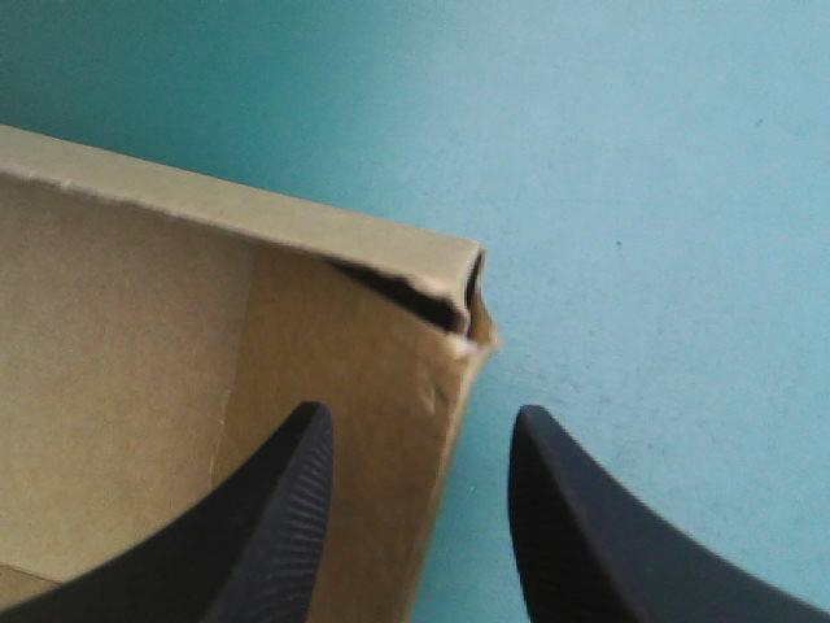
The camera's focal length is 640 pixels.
1. In this image, how far are the gripper's fingertips from the box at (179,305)?
a. 340mm
b. 181mm
b. 181mm
